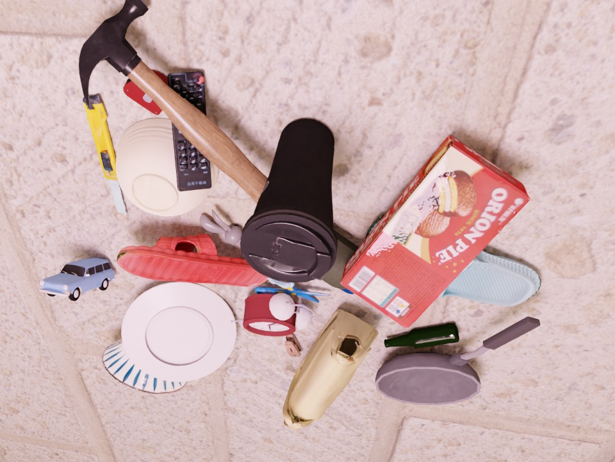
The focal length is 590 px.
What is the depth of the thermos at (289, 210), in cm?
70.7
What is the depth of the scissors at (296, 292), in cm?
96.8
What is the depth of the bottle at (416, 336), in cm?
100.0
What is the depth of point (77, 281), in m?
0.961
